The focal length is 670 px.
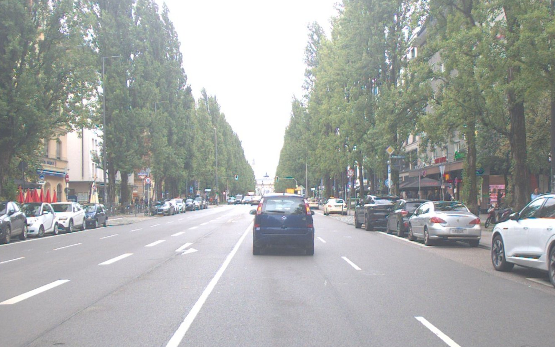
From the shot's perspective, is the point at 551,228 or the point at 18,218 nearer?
the point at 551,228

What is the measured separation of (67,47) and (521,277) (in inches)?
1484

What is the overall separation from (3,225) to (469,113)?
66.1 ft

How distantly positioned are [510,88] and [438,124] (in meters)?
8.67

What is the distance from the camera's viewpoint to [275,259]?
1678 centimetres

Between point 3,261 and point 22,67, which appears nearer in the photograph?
point 3,261

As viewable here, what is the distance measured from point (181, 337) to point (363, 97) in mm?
52604

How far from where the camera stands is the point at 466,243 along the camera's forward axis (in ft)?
76.2

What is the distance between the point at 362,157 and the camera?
207ft

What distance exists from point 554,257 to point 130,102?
59.8 meters

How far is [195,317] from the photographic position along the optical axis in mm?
8561

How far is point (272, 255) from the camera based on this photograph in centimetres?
1782

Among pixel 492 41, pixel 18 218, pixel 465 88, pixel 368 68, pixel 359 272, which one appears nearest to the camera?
pixel 359 272

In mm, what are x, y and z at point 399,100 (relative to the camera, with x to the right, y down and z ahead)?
(6538, -3706, 36226)

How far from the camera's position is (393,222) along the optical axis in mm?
28851

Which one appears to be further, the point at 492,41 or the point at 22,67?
the point at 22,67

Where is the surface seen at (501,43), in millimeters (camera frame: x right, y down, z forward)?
(7348, -4051, 22175)

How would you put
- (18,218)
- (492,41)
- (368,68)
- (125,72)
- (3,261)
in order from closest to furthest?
(3,261)
(492,41)
(18,218)
(368,68)
(125,72)

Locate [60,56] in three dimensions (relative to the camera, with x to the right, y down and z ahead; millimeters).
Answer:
(-13231, -6790, 41511)

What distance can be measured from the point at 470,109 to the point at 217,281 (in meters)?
20.7

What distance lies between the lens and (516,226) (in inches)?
537

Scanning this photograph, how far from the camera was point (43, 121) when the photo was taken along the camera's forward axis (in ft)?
130

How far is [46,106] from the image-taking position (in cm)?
4167
